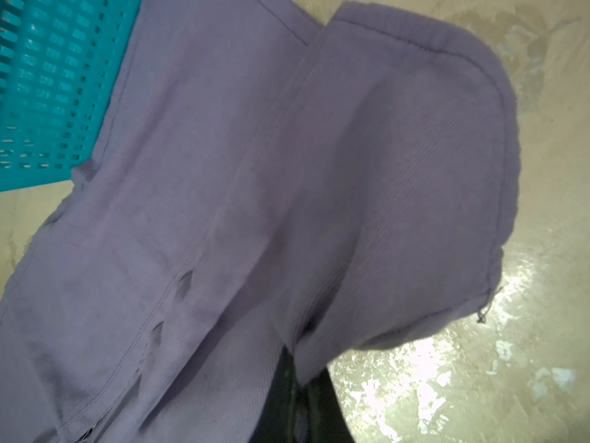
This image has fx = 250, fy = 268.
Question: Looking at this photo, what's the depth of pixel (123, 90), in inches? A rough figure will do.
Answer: 10 inches

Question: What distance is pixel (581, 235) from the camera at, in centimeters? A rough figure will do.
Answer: 13 centimeters

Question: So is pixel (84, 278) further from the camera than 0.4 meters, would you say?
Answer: nope

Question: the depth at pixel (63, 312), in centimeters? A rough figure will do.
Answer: 30 centimeters

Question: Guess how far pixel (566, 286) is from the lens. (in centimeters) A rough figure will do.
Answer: 14 centimeters

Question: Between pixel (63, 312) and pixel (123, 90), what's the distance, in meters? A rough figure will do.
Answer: 0.25 meters

